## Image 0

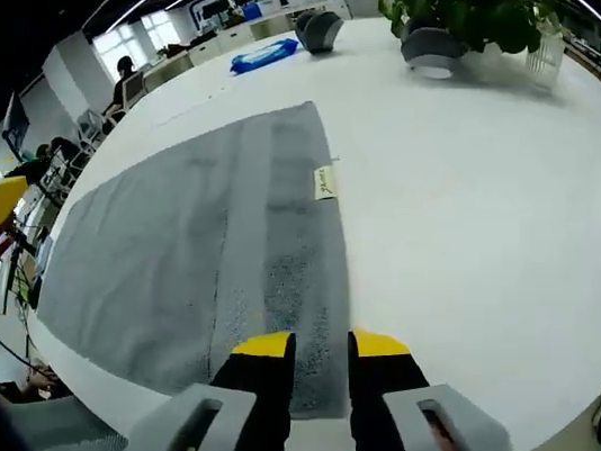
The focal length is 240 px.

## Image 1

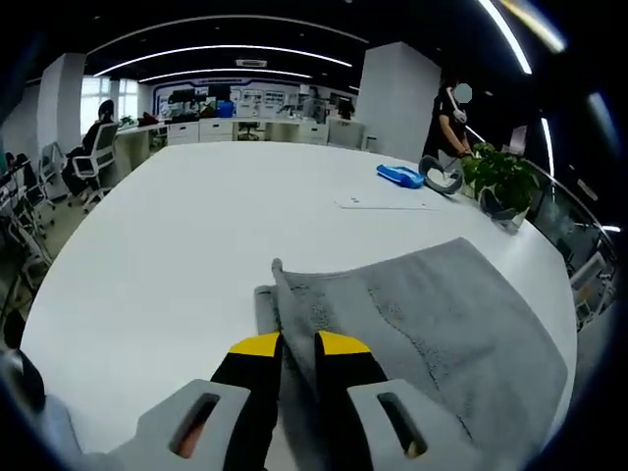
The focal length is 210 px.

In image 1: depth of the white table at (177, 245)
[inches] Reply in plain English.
The depth of the white table at (177, 245) is 7.9 inches.
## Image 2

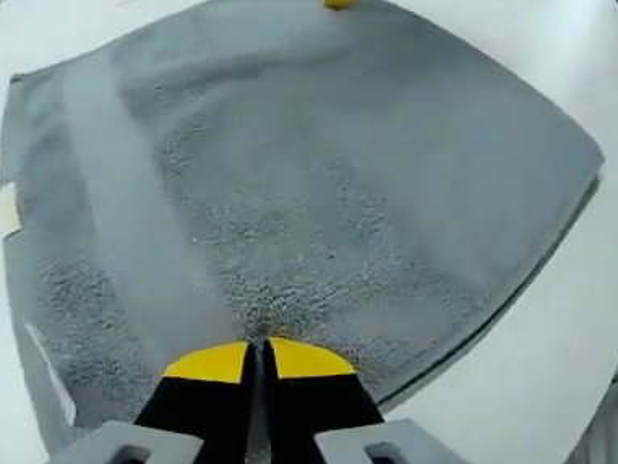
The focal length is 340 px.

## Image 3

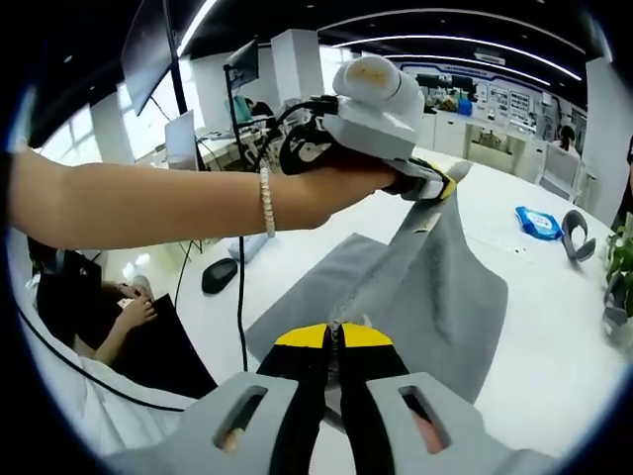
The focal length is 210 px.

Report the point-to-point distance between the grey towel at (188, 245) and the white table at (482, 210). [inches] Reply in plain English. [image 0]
The straight-line distance between the grey towel at (188, 245) and the white table at (482, 210) is 10.3 inches.
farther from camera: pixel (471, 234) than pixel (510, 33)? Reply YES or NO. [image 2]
NO
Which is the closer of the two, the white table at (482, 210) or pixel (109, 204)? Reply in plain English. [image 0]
Of the white table at (482, 210) and pixel (109, 204), nearest the camera position is the white table at (482, 210).
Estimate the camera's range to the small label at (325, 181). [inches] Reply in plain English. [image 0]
The small label at (325, 181) appears at a camera distance of 8.1 inches.
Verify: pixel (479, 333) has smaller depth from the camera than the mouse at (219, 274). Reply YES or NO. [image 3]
YES
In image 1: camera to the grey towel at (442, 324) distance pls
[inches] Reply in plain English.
The camera is separated from the grey towel at (442, 324) by 6.3 inches.
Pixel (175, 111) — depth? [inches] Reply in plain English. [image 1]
Relative to the camera, pixel (175, 111) sits at a depth of 144.7 inches.
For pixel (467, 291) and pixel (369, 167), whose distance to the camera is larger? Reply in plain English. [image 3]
Comparing pixel (369, 167) and pixel (467, 291), the more distant object is pixel (467, 291).
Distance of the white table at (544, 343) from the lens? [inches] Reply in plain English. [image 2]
In camera coordinates, the white table at (544, 343) has a depth of 5.0 inches.
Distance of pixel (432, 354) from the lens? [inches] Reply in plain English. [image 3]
The camera's distance to pixel (432, 354) comes out to 9.7 inches.
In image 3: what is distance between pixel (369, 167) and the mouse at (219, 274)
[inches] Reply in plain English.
Pixel (369, 167) and the mouse at (219, 274) sit about 14.7 inches from each other.
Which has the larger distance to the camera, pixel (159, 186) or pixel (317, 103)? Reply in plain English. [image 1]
From the camera's viewpoint, the farther of pixel (159, 186) and pixel (317, 103) is pixel (317, 103).
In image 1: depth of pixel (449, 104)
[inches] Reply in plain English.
Pixel (449, 104) has a depth from the camera of 42.9 inches.
